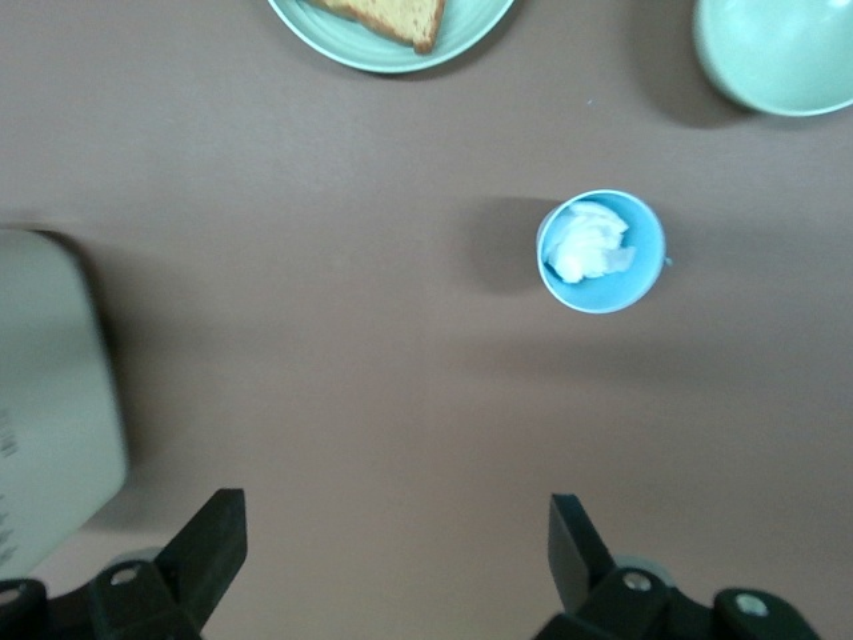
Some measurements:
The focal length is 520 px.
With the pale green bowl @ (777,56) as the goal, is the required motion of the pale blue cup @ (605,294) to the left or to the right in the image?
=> right
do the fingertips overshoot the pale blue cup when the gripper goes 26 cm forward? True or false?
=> true
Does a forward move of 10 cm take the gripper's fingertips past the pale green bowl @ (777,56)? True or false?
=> false
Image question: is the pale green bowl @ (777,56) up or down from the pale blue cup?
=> up
